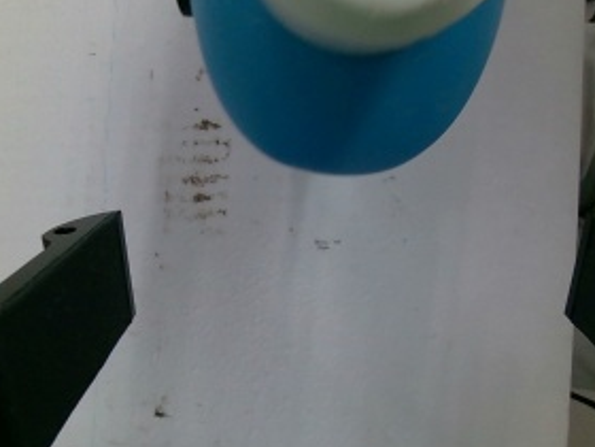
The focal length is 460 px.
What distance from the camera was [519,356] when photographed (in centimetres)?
28.9

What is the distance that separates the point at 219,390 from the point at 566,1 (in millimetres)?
334

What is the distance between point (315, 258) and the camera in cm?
29.0

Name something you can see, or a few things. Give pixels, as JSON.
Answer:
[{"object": "bottle", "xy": [336, 111]}]

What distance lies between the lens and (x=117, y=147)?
290mm

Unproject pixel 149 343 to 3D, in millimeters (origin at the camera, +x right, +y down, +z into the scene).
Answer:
(-91, 74, 289)

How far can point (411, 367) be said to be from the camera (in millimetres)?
289

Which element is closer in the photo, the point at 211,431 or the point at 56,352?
the point at 56,352

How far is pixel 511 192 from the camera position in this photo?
290 millimetres

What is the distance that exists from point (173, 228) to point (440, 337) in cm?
18.1

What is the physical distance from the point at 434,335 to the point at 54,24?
0.310 m

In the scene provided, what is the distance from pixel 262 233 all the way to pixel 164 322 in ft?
0.269

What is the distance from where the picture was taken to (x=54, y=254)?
0.253 ft

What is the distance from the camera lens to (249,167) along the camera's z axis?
0.290 metres

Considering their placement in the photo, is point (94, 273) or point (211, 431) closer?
point (94, 273)

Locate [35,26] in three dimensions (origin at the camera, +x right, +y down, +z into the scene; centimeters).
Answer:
(-16.5, -12.4, 29.1)

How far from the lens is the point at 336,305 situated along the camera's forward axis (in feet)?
0.950
